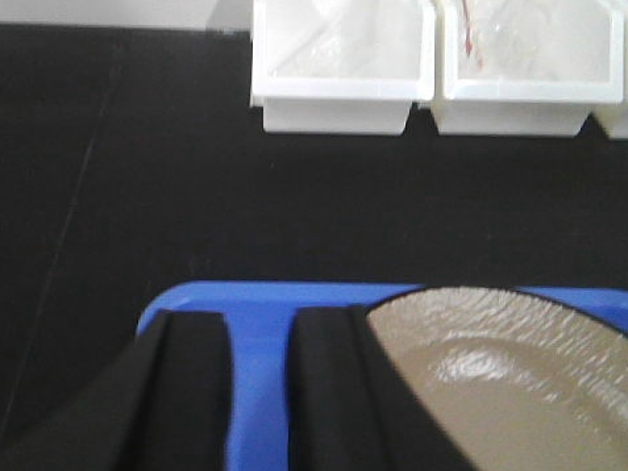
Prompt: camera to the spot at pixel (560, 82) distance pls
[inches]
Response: The depth is 22.3in.

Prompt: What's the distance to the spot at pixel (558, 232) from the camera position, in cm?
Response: I'd estimate 52.4cm.

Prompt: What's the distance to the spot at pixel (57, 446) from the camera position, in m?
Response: I'd say 0.073m.

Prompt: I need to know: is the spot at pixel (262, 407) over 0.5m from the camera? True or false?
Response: False.

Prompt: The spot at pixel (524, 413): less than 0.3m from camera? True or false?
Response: False.

